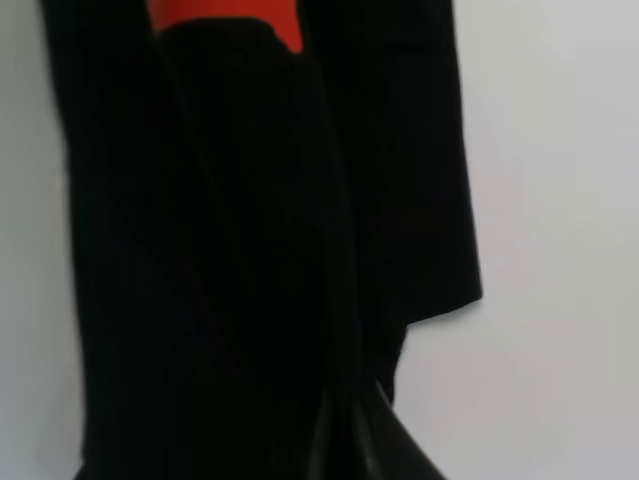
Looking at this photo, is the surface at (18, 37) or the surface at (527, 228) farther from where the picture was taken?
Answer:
surface at (527, 228)
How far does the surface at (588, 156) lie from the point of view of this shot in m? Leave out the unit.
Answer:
0.283
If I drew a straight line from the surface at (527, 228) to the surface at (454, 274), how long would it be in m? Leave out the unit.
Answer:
0.043
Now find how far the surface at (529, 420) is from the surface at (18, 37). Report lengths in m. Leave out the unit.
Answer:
0.263
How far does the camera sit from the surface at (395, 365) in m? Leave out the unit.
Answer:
0.261
